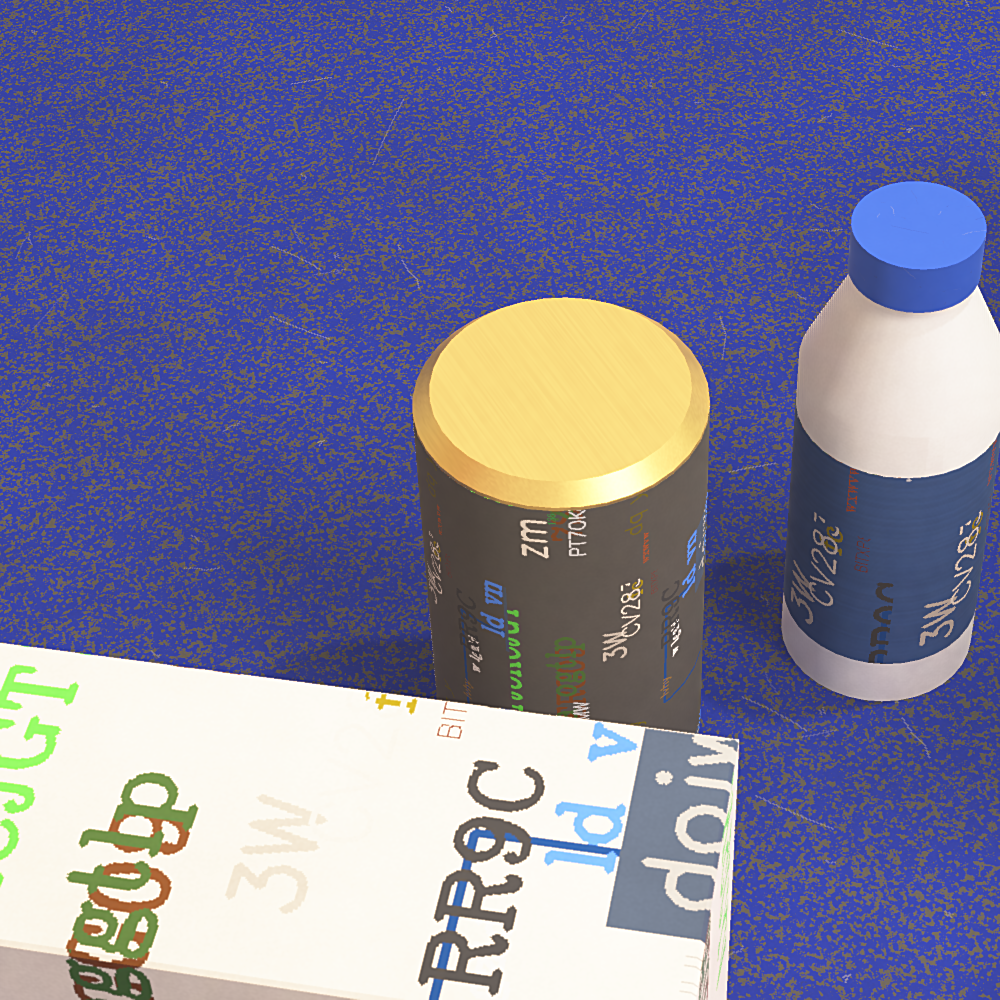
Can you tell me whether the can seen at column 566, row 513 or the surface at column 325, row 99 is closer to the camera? can seen at column 566, row 513
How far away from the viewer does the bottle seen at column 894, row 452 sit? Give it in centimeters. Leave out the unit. 59.8
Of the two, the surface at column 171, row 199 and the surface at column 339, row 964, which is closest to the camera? surface at column 339, row 964
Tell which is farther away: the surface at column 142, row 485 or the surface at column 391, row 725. surface at column 142, row 485
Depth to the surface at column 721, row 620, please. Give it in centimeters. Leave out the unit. 68.5
